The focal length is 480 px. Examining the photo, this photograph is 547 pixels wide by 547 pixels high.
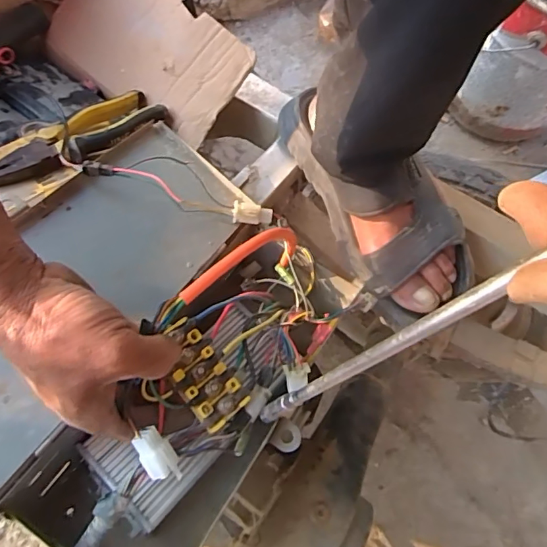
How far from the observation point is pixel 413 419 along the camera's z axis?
942 mm

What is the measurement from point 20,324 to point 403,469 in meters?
0.84

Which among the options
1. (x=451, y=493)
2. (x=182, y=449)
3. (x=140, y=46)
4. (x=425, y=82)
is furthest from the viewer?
(x=451, y=493)

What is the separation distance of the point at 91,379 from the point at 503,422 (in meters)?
0.91

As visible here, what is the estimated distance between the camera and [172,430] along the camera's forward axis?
1.107 ft

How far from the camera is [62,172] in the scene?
0.43m

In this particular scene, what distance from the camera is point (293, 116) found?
50.2cm

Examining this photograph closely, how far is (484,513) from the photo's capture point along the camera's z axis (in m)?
0.93

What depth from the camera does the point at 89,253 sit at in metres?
0.38

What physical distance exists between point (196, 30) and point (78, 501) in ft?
1.57

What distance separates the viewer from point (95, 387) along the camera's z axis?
27.0cm

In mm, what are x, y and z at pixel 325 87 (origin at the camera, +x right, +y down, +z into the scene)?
(42, -151, 381)

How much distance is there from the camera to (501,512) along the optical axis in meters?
0.94

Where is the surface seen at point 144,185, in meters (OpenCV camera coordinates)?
(-0.115, -0.078, 0.417)

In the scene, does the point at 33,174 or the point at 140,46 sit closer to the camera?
the point at 33,174

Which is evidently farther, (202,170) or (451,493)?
(451,493)

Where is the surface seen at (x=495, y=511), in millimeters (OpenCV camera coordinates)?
(417, 447, 937)

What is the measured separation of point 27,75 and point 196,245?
12.52 inches

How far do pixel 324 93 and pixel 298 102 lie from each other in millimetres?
119

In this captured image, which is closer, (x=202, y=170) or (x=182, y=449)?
(x=182, y=449)

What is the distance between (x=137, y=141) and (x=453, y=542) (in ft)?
2.97

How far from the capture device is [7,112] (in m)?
0.51

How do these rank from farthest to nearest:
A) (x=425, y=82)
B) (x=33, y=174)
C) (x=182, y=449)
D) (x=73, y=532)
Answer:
(x=33, y=174) > (x=73, y=532) > (x=182, y=449) > (x=425, y=82)
